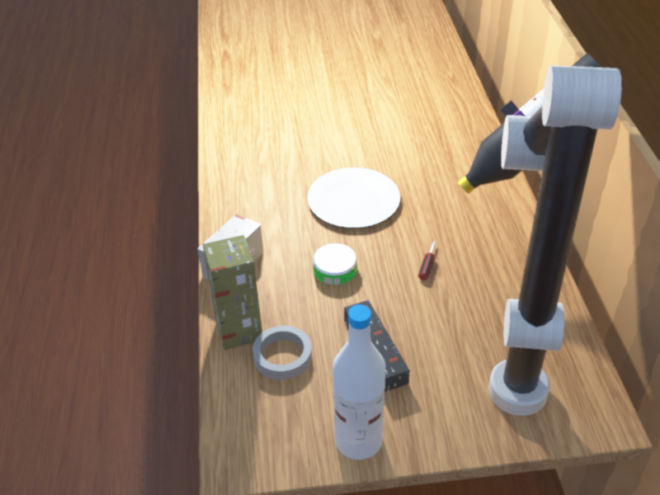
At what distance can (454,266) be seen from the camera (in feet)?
5.199

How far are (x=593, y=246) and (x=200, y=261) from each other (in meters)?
0.791

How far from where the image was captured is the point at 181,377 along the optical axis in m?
2.258

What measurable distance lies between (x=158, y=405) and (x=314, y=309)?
2.838 ft

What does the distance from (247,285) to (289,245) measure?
0.298 metres

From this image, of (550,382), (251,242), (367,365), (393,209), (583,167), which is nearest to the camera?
(583,167)

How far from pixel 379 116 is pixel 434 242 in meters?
0.465

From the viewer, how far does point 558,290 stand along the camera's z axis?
3.853 ft

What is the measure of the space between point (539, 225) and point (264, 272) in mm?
635

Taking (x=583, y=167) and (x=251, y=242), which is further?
(x=251, y=242)

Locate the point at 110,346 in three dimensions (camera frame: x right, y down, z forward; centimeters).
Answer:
(-63.3, 28.4, 234.5)

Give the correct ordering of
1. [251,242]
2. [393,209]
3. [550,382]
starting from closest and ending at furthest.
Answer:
[550,382] → [251,242] → [393,209]

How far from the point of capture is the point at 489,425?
1319 mm

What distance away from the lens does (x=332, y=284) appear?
5.076ft

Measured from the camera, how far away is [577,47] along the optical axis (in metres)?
1.668

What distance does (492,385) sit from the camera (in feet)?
4.388

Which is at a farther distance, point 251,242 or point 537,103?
point 251,242

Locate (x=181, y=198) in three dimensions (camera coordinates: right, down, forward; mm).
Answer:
(-515, -170, 2820)

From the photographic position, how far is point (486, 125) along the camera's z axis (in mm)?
1921

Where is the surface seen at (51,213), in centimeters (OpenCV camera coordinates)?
(-94.9, -11.7, 277.6)

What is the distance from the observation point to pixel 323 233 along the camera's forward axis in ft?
5.443

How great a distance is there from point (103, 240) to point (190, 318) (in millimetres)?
477
